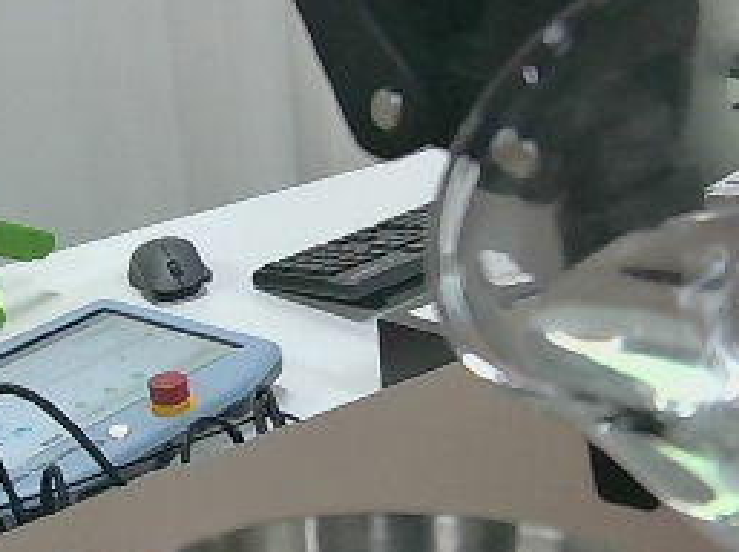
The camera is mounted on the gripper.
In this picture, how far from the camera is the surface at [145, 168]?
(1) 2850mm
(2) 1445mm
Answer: 1
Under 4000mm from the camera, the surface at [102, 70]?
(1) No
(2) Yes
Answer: 2
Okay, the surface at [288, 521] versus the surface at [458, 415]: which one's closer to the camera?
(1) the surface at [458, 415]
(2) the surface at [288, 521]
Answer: 2
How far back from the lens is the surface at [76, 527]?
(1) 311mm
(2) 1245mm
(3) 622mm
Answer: 3
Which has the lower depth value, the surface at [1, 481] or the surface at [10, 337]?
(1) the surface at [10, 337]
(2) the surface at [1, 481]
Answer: 2
